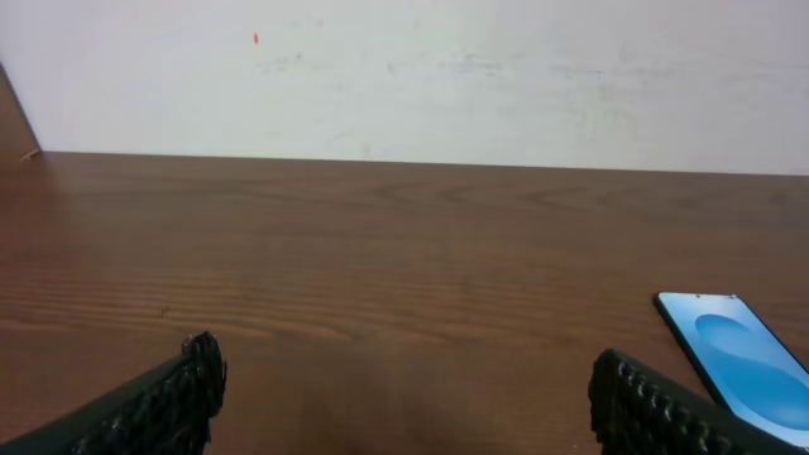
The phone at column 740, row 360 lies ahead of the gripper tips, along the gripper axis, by 6.2 in.
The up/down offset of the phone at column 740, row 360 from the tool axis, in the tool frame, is 5.8 in down.
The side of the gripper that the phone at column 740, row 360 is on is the right.
